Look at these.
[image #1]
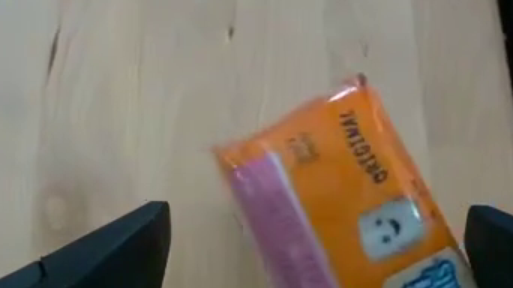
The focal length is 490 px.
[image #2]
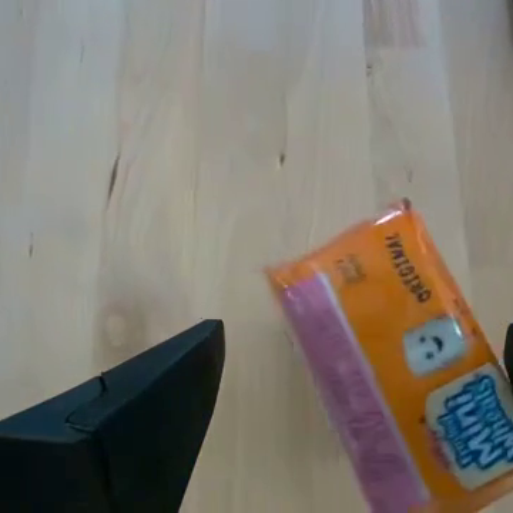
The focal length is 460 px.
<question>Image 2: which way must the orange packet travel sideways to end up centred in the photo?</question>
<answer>Left</answer>
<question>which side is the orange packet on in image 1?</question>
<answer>Right</answer>
